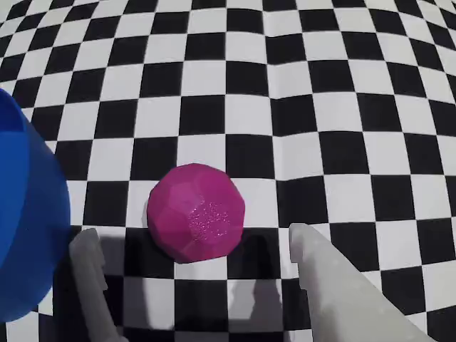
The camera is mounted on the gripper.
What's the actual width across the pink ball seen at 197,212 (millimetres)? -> 32
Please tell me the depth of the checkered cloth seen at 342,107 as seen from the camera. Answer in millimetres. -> 169
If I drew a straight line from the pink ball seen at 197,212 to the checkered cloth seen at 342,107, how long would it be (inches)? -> 3.4
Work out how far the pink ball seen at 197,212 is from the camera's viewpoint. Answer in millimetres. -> 117
